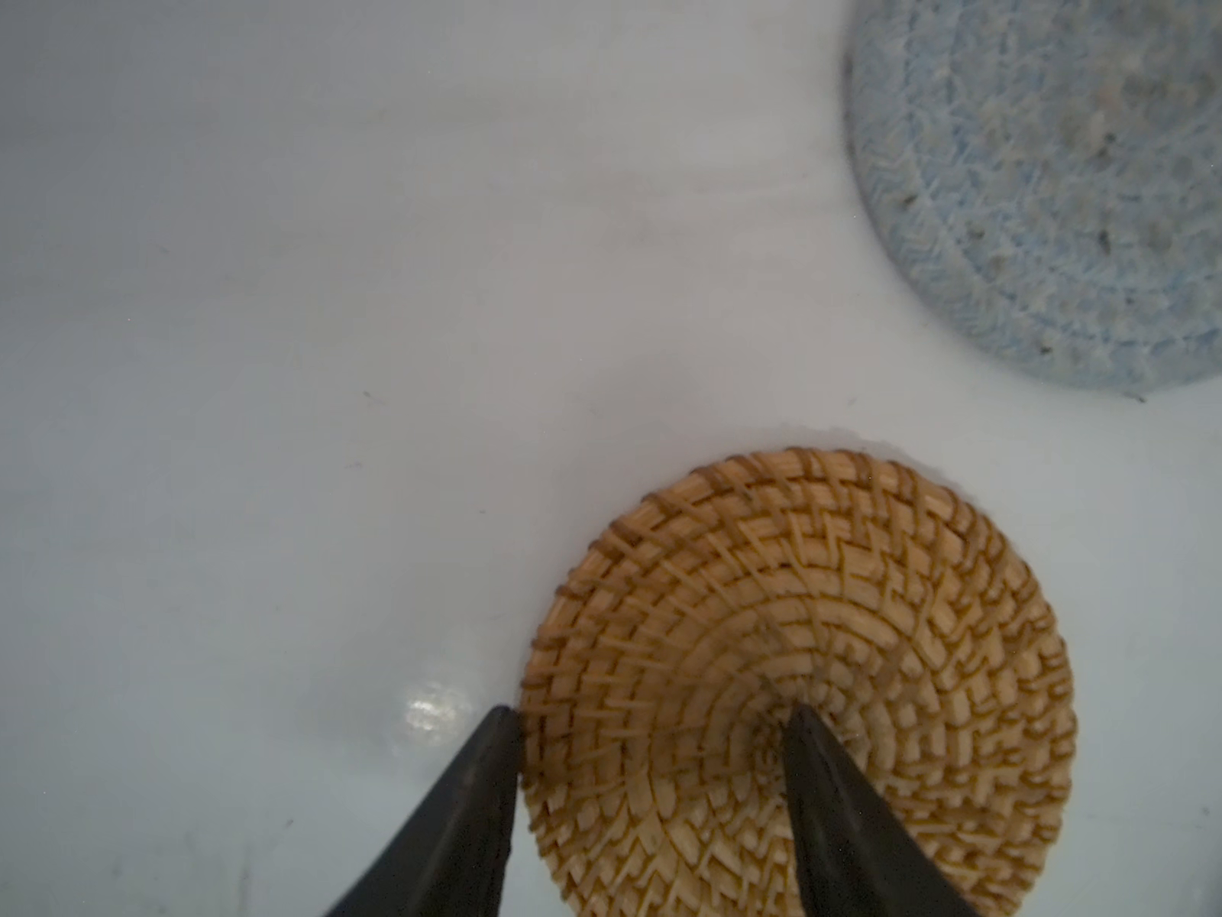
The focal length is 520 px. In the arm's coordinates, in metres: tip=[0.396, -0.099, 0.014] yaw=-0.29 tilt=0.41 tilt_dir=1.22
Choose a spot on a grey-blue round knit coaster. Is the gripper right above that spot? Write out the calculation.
Grey-blue round knit coaster: at (1126, 166)
Spot straight below the gripper: (648, 742)
Offset right in the picture ≈ 0.085 m
Offset up in the picture ≈ 0.096 m
Picture right, in the arm's axes = (cos(yaw), sin(yaw)) = (cos(-0.29), sin(-0.29)) = (0.958, -0.286)
Picture up, in the arm's axes = (-sin(yaw), cos(yaw)) = (0.286, 0.958)
Move = offset right · picture right + offset up · picture up = 0.085 · (0.958, -0.286) + 0.096 · (0.286, 0.958) = (0.109, 0.068) m
New position = tip + move = (0.396, -0.099) + (0.109, 0.068) = (0.505, -0.031) m
Distance to move = √(0.109² + 0.068²) = 0.128 m
Lined up (within 0.02 m)? 0.128 ≥ 0.02, so no
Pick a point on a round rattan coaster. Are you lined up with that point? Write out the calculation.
Round rattan coaster: at (809, 578)
Spot straight below the gripper: (648, 742)
Offset right in the picture ≈ 0.030 m
Offset up in the picture ≈ 0.029 m
Picture right, in the arm's axes = (cos(yaw), sin(yaw)) = (cos(-0.29), sin(-0.29)) = (0.958, -0.286)
Picture up, in the arm's axes = (-sin(yaw), cos(yaw)) = (0.286, 0.958)
Move = offset right · picture right + offset up · picture up = 0.030 · (0.958, -0.286) + 0.029 · (0.286, 0.958) = (0.037, 0.019) m
New position = tip + move = (0.396, -0.099) + (0.037, 0.019) = (0.433, -0.080) m
Distance to move = √(0.037² + 0.019²) = 0.042 m
Lined up (within 0.02 m)? 0.042 ≥ 0.02, so no
